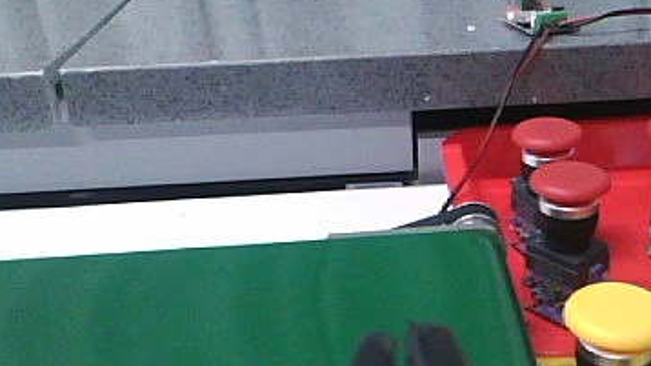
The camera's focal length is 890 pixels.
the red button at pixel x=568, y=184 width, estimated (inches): 1.5
